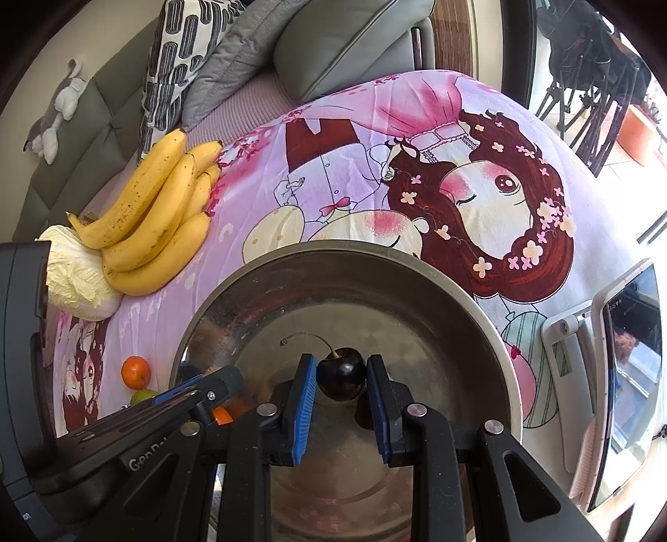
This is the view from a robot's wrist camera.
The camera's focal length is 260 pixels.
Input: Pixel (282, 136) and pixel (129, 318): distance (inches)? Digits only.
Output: 11.8
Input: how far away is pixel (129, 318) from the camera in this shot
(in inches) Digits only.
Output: 9.6
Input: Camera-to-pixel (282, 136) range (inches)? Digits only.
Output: 10.6
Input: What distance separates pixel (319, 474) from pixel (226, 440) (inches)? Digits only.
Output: 4.2
